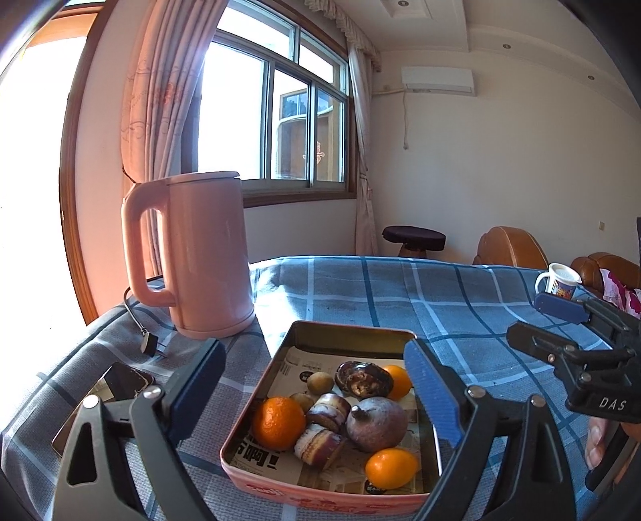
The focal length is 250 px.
Input: From the camera's point of view, is the pink electric kettle at (200, 256) or the blue checked tablecloth at (440, 296) farther away?
Output: The blue checked tablecloth is further away.
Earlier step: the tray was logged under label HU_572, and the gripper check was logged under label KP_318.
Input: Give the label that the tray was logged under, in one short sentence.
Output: The tray was logged under label HU_572.
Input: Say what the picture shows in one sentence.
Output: Black gripper arms with blue pads reach over a table with a checked cloth, a pink jug-shaped kettle and a tray of produce-like items, in a room with a window and a wall-mounted air conditioner.
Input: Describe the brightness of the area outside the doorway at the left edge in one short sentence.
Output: It is overexposed and almost pure white.
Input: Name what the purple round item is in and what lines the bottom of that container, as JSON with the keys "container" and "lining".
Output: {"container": "rectangular tray", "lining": "printed paper resembling newspaper"}
